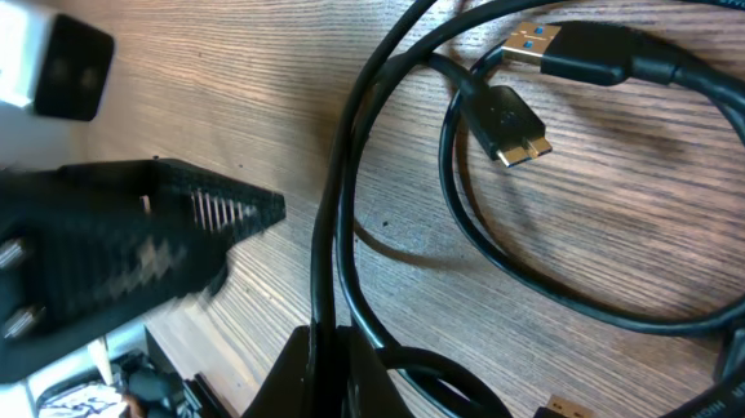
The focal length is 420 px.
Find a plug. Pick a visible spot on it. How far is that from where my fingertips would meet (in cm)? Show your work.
Where the fingertips would meet: pixel (330, 346), depth ≈ 9.5 cm
Plug: pixel (506, 127), depth ≈ 12.4 cm
Ahead = object depth - fingertip depth = 12.4 - 9.5 = 2.9 cm
Right of the fingertips ≈ 5.2 cm
Down from the fingertips ≈ -5.4 cm
Straight-line distance = √(ahead² + right² + down²) = √(2.9² + 5.2² + (-5.4)²) = 8.0 cm
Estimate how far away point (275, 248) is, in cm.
29.8
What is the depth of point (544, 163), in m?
0.14
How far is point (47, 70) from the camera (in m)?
0.16
